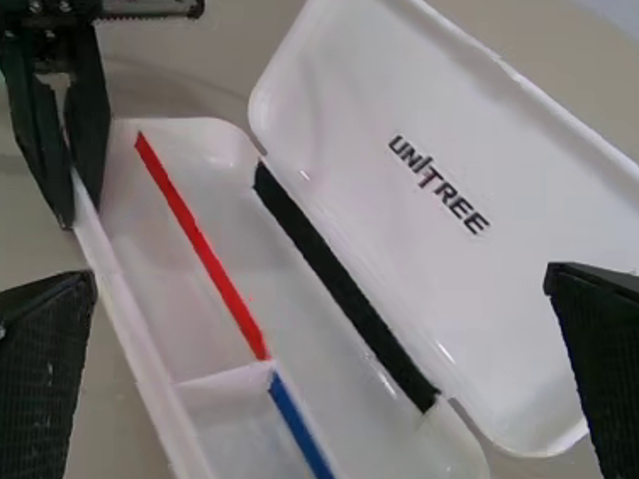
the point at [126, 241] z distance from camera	0.28 m
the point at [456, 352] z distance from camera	0.26 m
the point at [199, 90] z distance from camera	0.41 m
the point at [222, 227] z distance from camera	0.31 m
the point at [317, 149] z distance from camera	0.32 m
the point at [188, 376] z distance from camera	0.24 m
